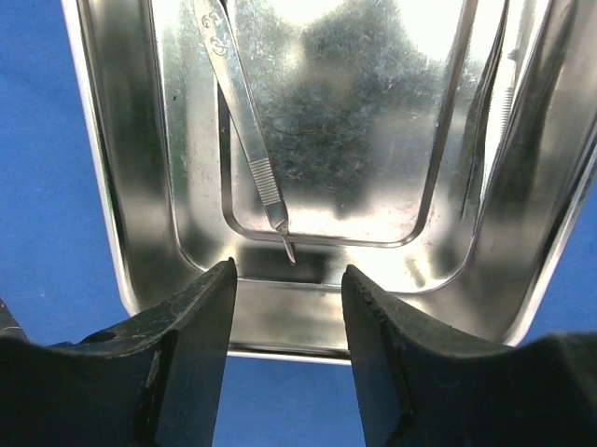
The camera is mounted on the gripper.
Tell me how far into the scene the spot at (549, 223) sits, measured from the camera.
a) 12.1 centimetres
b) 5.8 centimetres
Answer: a) 12.1 centimetres
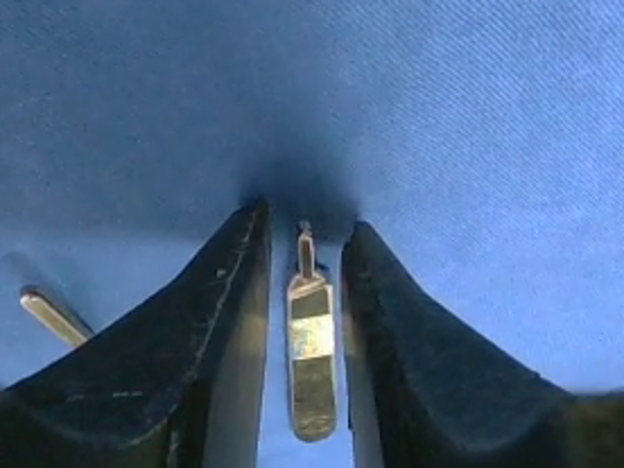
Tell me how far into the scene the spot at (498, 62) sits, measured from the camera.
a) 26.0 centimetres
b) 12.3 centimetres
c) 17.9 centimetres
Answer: b) 12.3 centimetres
